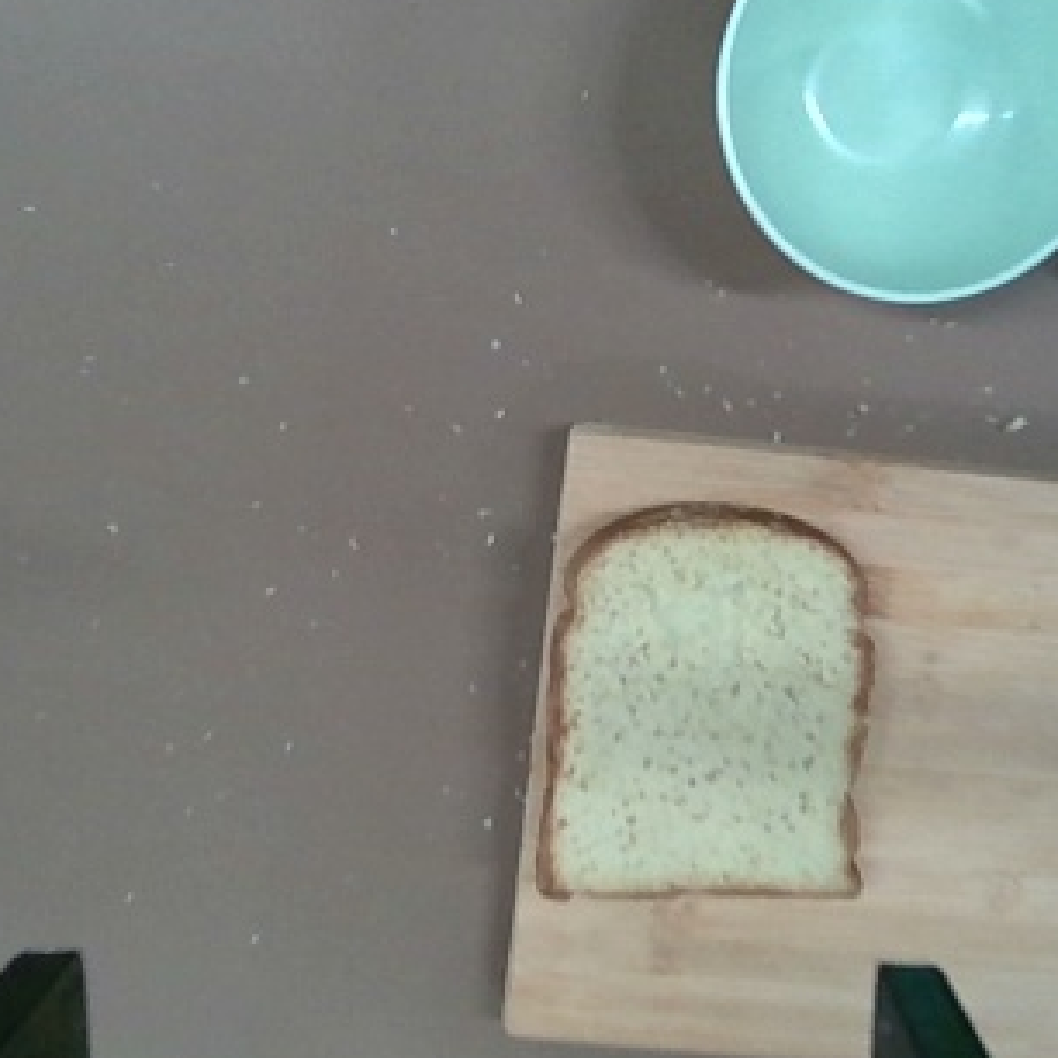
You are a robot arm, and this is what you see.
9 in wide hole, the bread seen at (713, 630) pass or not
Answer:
yep
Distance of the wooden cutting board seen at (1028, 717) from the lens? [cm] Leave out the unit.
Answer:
47.1
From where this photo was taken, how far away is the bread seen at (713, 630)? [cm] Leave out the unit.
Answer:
44.9
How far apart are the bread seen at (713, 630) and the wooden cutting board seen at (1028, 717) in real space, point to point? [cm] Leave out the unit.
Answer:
12.0
